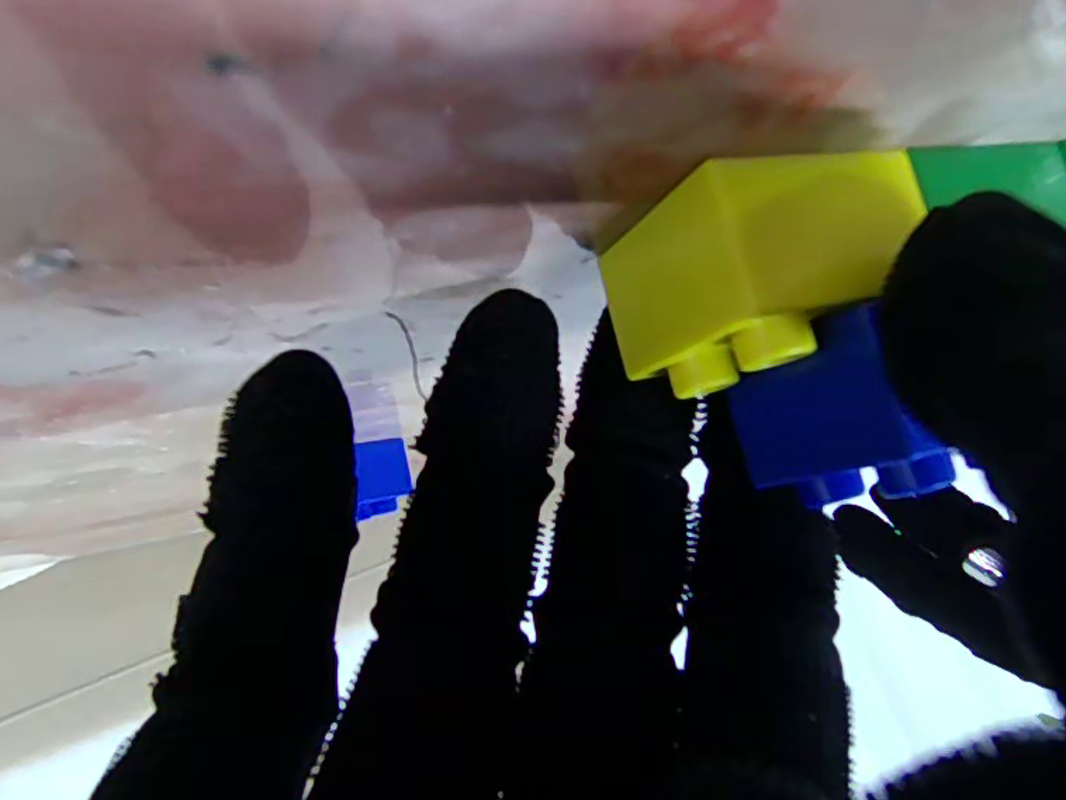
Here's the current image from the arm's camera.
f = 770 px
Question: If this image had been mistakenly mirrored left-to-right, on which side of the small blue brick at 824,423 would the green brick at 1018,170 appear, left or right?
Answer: left

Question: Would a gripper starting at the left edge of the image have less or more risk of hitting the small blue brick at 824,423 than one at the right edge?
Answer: less

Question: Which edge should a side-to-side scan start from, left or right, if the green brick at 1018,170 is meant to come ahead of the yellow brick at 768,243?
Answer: right

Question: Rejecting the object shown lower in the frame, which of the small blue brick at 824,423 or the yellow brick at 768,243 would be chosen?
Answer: the yellow brick

